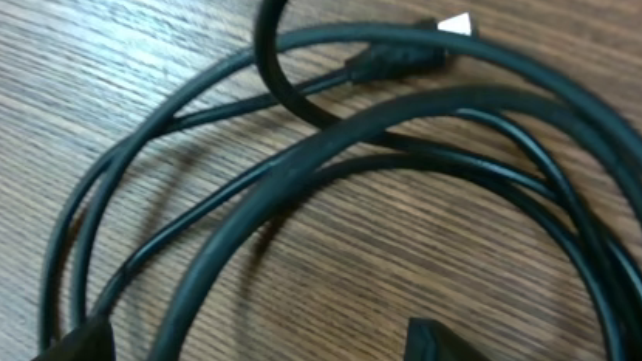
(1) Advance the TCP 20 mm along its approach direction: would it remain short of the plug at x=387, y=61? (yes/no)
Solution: Yes.
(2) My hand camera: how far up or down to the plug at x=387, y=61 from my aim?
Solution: Approximately 44 mm up.
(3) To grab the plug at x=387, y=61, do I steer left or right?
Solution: Should be right.
